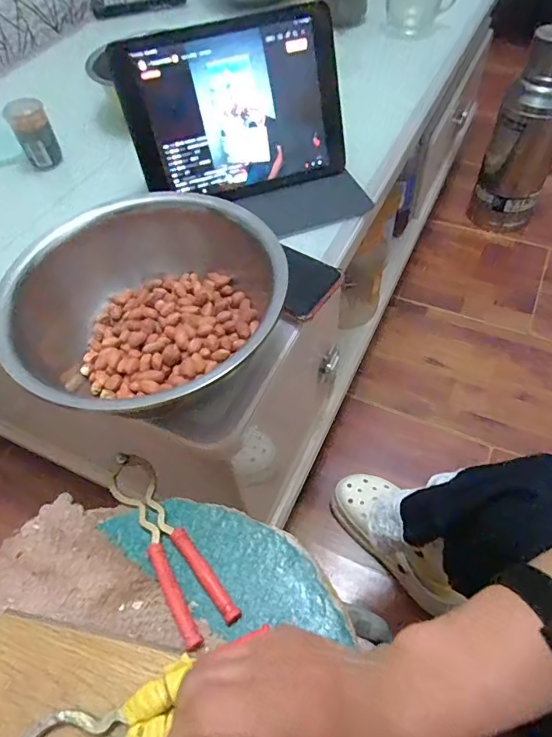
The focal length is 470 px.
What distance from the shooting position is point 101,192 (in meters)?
0.647

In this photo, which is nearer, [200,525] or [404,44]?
[200,525]

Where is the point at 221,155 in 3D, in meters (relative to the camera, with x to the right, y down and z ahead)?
(-0.063, -0.246, 0.548)

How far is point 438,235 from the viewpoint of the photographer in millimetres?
1228

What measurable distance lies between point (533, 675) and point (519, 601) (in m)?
0.033

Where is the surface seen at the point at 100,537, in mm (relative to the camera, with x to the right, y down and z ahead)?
(-132, 128, 348)

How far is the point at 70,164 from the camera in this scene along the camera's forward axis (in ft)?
2.228

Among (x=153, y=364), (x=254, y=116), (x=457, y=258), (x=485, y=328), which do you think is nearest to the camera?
(x=153, y=364)

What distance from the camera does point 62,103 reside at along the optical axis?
2.358 feet

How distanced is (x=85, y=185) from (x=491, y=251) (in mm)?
950

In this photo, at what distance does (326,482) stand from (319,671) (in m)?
0.626

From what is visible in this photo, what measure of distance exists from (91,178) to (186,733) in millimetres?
673

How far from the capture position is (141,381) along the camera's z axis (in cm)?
38.9

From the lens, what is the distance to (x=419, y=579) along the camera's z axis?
661 millimetres

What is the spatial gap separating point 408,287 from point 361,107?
1.348 ft

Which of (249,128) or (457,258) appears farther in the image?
(457,258)

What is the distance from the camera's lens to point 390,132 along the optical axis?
1.085 metres

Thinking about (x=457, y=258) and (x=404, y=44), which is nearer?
(x=404, y=44)

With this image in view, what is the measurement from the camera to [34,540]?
348mm

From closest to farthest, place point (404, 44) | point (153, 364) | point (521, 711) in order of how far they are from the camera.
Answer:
1. point (521, 711)
2. point (153, 364)
3. point (404, 44)

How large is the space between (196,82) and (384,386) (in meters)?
0.629

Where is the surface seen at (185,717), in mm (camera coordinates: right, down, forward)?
(-39, 150, 197)

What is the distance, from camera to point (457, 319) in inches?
41.04
